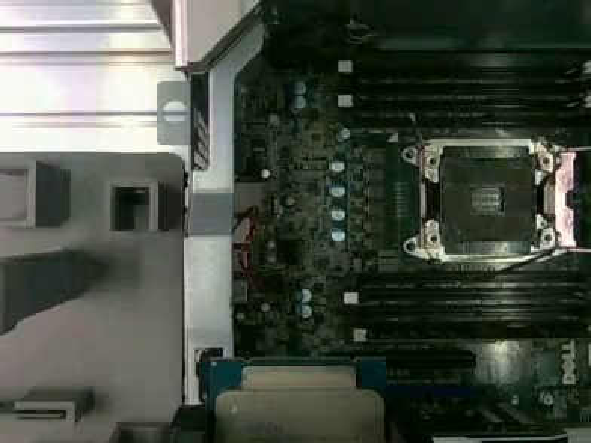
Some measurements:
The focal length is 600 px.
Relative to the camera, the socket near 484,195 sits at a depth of 36.9cm.
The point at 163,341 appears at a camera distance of 37.3cm.
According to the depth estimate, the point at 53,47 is 37.2cm from the camera.
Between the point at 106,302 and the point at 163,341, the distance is 4.3cm.
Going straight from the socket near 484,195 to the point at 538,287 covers 6.5cm.
